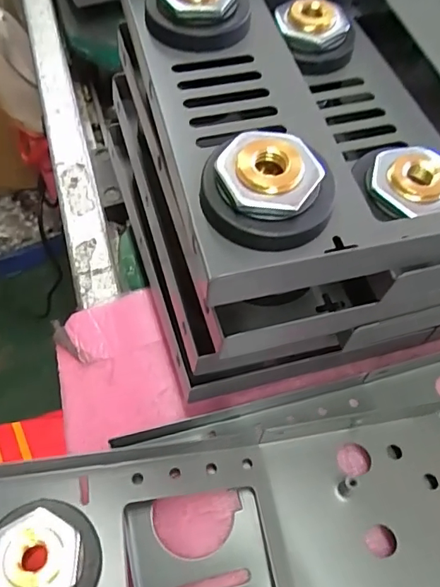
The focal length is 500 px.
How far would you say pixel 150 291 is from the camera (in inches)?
9.47

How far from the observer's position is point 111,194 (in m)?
0.318

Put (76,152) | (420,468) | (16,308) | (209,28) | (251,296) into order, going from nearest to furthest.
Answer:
(251,296), (209,28), (420,468), (76,152), (16,308)

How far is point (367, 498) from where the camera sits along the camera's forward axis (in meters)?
0.188

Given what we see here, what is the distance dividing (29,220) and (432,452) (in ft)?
3.675

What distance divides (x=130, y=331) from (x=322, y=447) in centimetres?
9.8

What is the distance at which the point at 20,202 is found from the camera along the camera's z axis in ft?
3.724

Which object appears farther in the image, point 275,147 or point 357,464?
point 357,464

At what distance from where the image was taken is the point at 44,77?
0.330 meters

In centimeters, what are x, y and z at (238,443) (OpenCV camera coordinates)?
(0.7, 5.9, 19.6)

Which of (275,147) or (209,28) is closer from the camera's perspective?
(275,147)

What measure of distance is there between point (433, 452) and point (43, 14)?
14.75 inches

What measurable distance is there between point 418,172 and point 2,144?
1028mm

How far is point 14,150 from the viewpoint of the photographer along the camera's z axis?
1.024m

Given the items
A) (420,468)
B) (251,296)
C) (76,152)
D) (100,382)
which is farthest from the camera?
(76,152)

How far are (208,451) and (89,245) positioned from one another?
0.130m

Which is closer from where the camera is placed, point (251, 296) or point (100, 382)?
point (251, 296)

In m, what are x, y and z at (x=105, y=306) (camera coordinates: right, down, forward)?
(-0.055, 0.006, 0.240)

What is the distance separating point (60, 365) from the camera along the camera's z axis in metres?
0.225

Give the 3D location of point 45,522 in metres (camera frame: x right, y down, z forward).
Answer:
(-0.056, 0.074, 0.160)

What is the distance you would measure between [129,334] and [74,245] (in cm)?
6.7

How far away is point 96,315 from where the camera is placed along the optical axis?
0.239m

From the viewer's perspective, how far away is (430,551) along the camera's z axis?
7.00 inches
